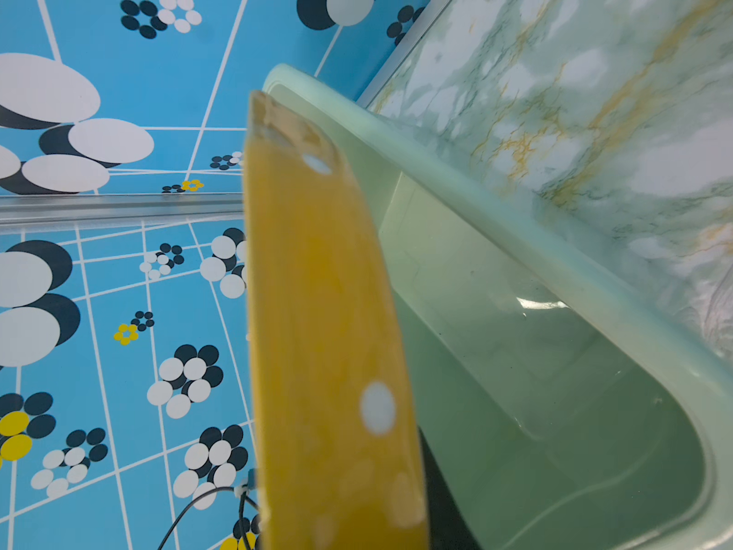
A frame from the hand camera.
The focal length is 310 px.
Of pixel (630, 347) and pixel (5, 55), the camera is closer to pixel (630, 347).
Pixel (67, 249) is at a depth of 46.4 centimetres.
Going straight from pixel (181, 58) to pixel (554, 193) covers 41.4 centimetres.
The straight-line distance between pixel (13, 138) and pixel (5, 55) is 11.6 centimetres.
